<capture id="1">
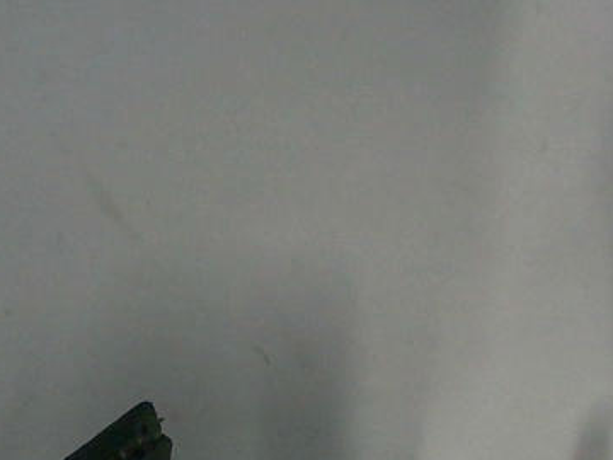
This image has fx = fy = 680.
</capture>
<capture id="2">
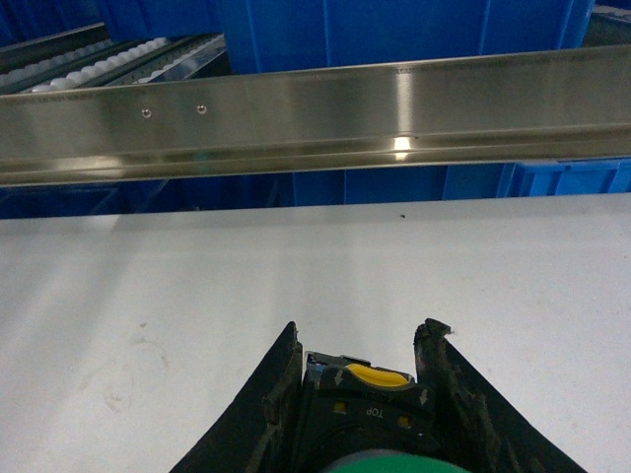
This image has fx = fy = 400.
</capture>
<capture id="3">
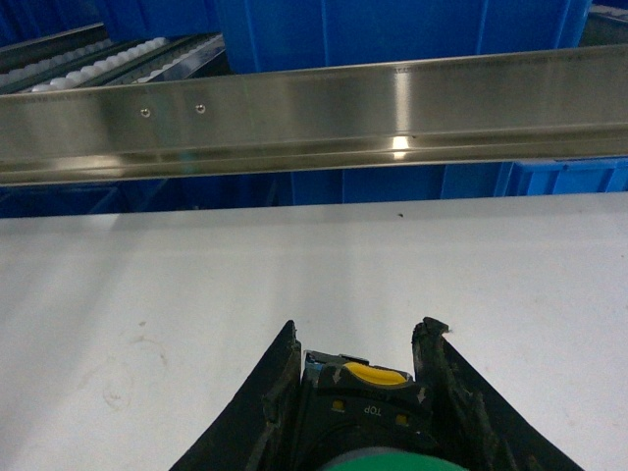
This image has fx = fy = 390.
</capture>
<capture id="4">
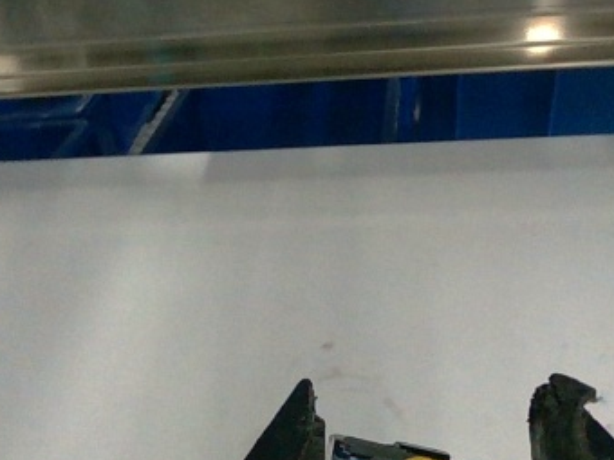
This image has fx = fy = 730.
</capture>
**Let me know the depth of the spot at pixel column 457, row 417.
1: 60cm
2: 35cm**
2

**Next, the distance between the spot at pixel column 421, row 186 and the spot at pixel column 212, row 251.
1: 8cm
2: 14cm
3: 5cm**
2

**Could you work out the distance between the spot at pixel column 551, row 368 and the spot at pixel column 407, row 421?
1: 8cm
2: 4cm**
1

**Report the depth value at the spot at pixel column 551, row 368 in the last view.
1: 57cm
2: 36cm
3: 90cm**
2

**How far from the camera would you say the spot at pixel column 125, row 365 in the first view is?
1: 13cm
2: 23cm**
1

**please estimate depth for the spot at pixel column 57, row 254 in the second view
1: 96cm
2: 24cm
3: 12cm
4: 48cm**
4

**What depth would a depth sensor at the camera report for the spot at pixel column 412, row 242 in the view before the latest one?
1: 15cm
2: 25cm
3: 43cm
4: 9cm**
3

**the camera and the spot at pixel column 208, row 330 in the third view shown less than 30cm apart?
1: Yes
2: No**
2

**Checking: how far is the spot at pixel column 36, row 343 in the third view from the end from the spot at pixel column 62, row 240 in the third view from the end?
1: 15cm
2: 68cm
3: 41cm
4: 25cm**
1

